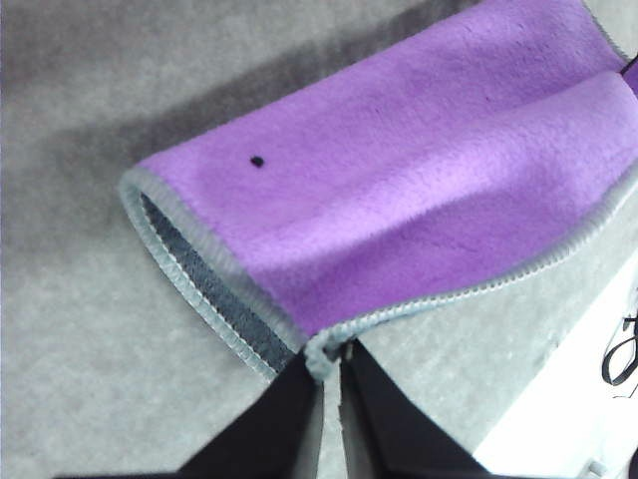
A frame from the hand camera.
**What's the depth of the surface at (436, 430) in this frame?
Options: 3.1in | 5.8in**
3.1in

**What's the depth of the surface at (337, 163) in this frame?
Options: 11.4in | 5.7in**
5.7in

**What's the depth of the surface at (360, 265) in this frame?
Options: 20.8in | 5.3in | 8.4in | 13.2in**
5.3in

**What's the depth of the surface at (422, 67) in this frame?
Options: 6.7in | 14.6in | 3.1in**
6.7in

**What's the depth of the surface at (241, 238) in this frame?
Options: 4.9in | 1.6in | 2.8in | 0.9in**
4.9in

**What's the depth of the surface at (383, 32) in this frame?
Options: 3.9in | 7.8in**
7.8in

